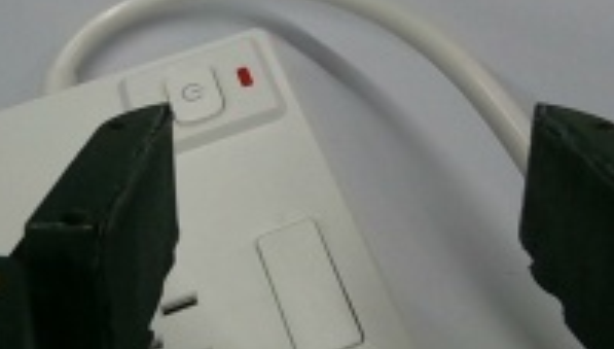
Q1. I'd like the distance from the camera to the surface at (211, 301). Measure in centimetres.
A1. The distance from the camera to the surface at (211, 301) is 14.1 centimetres.

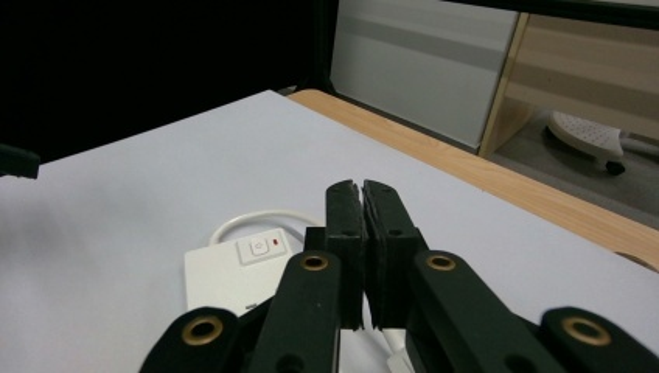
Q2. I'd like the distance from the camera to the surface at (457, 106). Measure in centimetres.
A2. The distance from the camera to the surface at (457, 106) is 138.4 centimetres.

